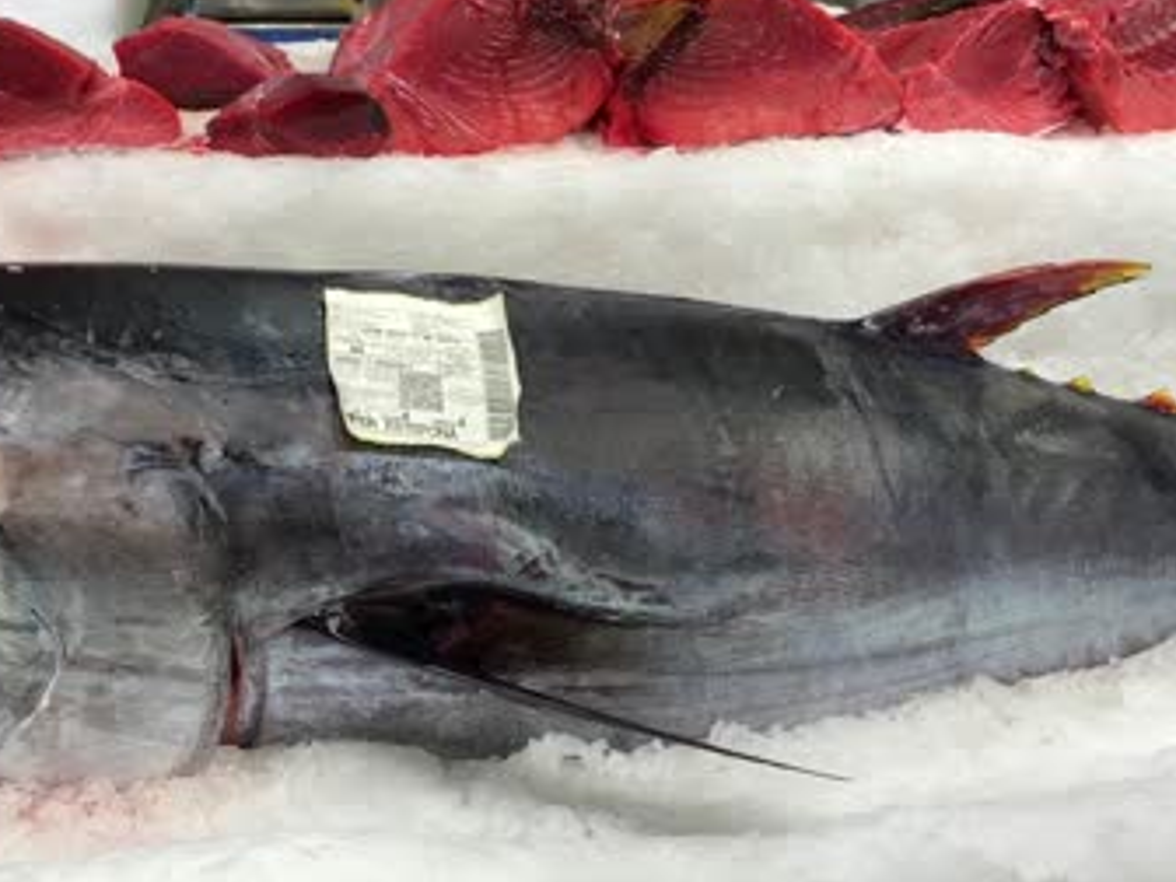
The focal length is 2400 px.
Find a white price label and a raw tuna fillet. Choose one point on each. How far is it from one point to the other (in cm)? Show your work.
White price label: at (425, 372), depth ≈ 118.9 cm
Raw tuna fillet: at (22, 99), depth ≈ 162.9 cm
Gap across the image ≈ 33.6 cm
Depth gap = 162.9 − 118.9 = 44.0 cm
Total distance = √(gap across the image² + depth gap²) = √(33.6² + 44.0²) = 55.4 cm
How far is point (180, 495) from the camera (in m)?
1.128
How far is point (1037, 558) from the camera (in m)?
1.259
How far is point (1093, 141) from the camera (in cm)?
171.2
